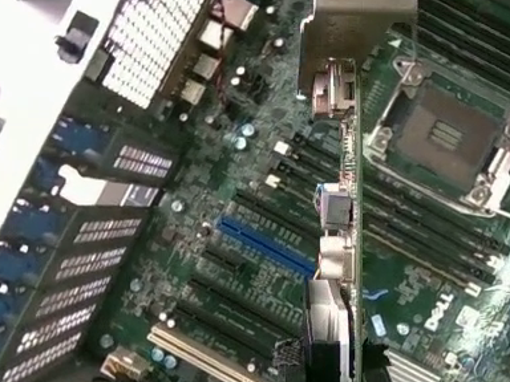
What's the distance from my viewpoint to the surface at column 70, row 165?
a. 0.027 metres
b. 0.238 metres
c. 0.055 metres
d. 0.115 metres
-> b
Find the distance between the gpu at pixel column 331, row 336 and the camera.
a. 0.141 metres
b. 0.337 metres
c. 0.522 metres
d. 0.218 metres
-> a
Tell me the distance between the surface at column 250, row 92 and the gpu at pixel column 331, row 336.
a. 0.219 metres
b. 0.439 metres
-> a
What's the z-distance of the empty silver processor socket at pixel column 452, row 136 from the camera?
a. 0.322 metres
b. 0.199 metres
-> a
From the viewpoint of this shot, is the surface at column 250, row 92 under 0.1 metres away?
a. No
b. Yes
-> a
